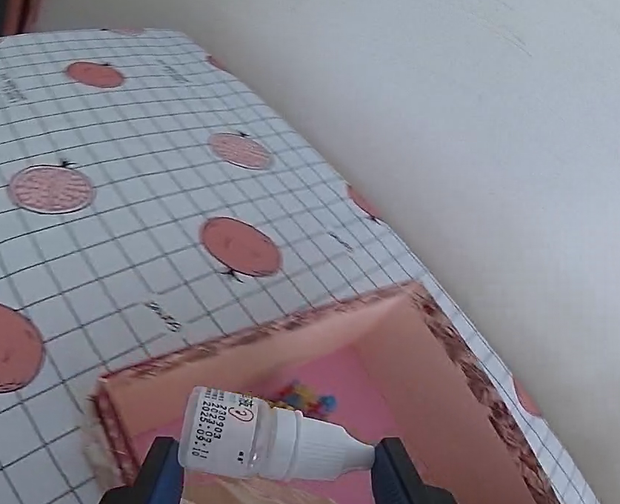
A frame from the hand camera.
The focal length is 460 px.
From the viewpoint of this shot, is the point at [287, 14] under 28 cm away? no
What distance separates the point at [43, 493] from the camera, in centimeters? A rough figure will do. 18 cm
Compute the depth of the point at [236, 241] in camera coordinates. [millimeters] 381 mm
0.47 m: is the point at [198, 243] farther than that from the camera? no
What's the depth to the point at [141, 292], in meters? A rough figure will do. 0.30 m
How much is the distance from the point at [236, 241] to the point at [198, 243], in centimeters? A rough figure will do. 4 cm
